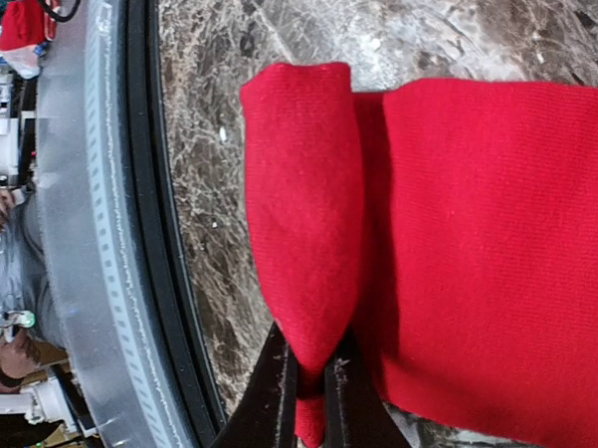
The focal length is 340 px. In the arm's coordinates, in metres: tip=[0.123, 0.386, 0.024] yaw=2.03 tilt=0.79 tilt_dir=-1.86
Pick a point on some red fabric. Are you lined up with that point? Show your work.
Red fabric: at (483, 283)
Going straight down, the gripper lands at: (344, 317)
Gap right in the picture ≈ 0.037 m
Gap up in the picture ≈ 0.019 m
Picture right, in the arm's axes = (cos(yaw), sin(yaw)) = (cos(2.03), sin(2.03)) = (-0.443, 0.896)
Picture up, in the arm's axes = (-sin(yaw), cos(yaw)) = (-0.896, -0.443)
Move = gap right × picture right + gap up × picture up = 0.037 × (-0.443, 0.896) + 0.019 × (-0.896, -0.443) = (-0.033, 0.025) m
Target = tip + move = (0.123, 0.386) + (-0.033, 0.025) = (0.090, 0.411) m
Distance to move = √((-0.033)² + 0.025²) = 0.041 m
Lined up (within 0.02 m)? 0.041 ≥ 0.02, so no
